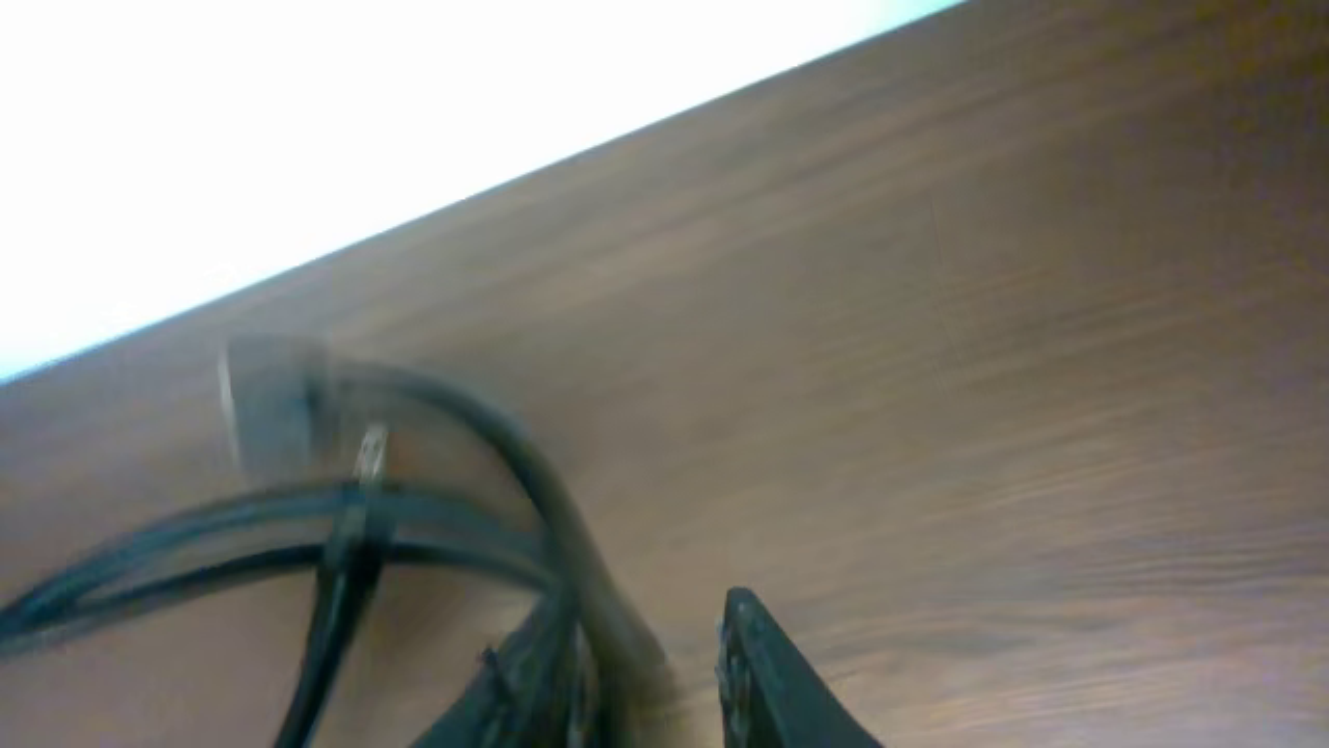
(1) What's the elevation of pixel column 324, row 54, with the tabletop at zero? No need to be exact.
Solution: Approximately 0.15 m
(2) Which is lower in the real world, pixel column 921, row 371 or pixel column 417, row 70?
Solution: Pixel column 921, row 371
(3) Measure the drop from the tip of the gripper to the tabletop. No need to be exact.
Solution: Approximately 0.28 m
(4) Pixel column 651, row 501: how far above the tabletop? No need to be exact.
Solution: Approximately 0.00 m
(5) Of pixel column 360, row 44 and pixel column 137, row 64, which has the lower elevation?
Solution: Pixel column 360, row 44
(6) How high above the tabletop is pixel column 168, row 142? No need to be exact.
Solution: Approximately 0.14 m
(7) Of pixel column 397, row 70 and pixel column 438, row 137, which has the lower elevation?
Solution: Pixel column 438, row 137
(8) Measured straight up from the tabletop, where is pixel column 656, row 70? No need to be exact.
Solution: Approximately 0.04 m
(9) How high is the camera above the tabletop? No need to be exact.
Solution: Approximately 0.37 m
